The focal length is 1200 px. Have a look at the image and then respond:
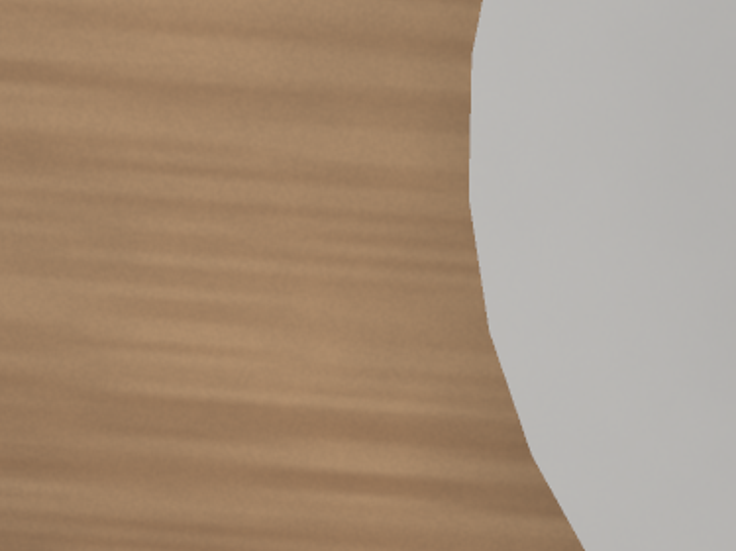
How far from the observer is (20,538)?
0.194 meters

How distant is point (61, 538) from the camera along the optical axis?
193 millimetres

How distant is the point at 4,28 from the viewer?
7.12 inches

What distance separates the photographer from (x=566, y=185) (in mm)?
156

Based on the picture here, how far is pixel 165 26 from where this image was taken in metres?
0.178

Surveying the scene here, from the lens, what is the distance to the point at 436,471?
18.3 centimetres

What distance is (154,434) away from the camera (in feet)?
0.618

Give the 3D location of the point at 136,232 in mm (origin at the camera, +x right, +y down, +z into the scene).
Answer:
(-34, -6, 183)

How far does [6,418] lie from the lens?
0.191m

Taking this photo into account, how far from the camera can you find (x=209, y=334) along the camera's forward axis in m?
0.184
